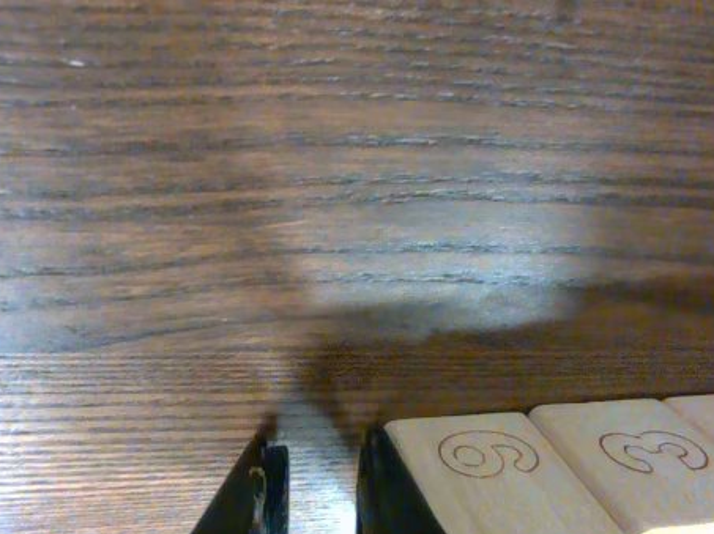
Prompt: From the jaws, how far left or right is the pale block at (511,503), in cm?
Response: Right by 3 cm

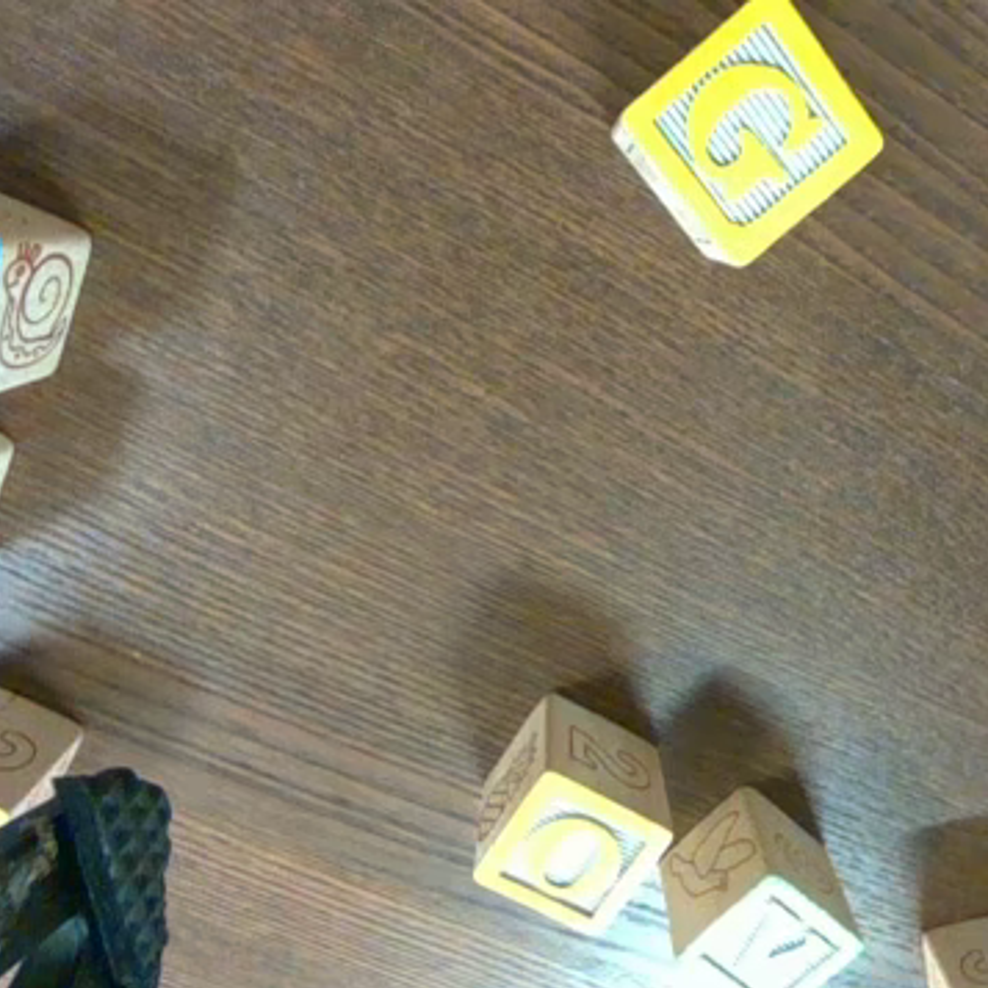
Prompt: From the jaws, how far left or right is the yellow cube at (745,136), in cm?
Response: Right by 2 cm

